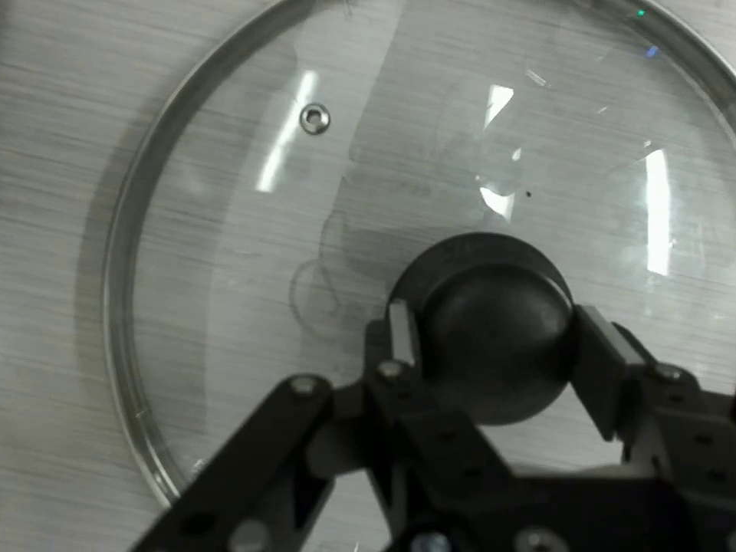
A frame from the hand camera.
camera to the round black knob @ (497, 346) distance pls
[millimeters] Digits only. 156
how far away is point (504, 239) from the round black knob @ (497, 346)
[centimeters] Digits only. 3.7
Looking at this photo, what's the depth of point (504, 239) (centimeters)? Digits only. 17.6
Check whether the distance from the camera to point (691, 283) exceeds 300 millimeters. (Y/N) N.
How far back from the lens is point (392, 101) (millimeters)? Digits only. 203
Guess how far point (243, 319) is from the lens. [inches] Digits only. 8.2
